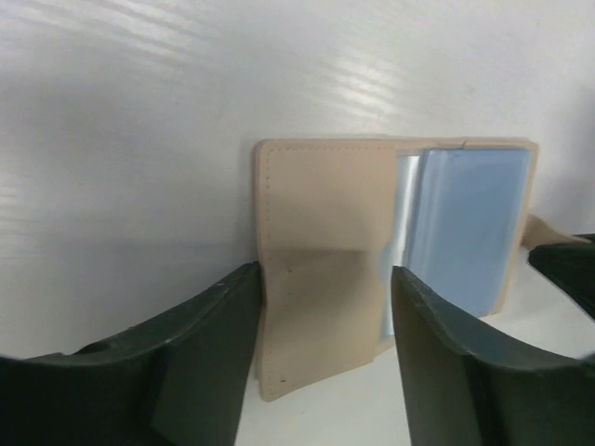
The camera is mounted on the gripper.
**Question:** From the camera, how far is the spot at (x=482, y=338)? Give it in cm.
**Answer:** Approximately 7.8 cm.

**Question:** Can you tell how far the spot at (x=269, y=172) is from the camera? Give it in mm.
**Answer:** It's 140 mm away.

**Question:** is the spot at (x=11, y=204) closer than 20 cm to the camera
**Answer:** Yes

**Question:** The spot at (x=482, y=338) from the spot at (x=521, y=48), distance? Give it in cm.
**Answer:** 16.7 cm or so.

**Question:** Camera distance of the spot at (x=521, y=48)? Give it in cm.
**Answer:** Approximately 18.4 cm.

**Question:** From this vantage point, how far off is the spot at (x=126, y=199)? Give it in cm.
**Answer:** Looks like 12.7 cm.

